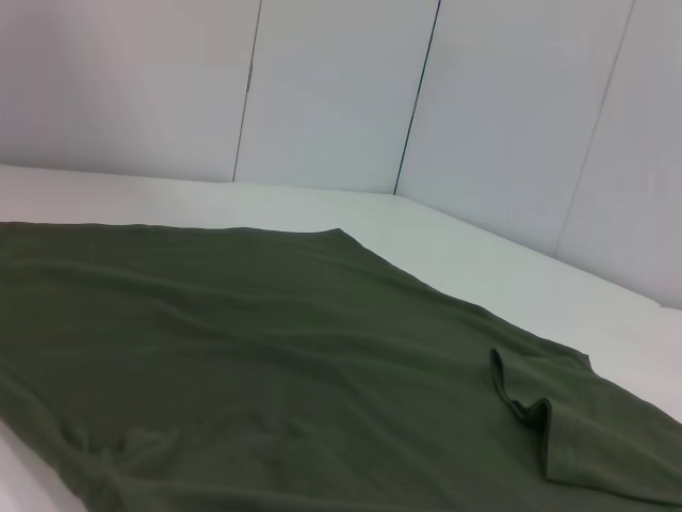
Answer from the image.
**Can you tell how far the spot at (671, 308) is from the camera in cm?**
approximately 95cm

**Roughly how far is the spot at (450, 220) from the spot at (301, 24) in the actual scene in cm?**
approximately 44cm

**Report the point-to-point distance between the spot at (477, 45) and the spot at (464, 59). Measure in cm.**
approximately 4cm

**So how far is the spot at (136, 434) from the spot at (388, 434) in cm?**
approximately 16cm

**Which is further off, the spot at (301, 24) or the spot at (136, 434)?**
the spot at (301, 24)

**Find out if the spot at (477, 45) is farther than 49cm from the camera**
yes

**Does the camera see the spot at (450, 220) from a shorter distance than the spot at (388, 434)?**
no

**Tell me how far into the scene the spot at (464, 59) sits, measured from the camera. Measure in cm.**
approximately 124cm

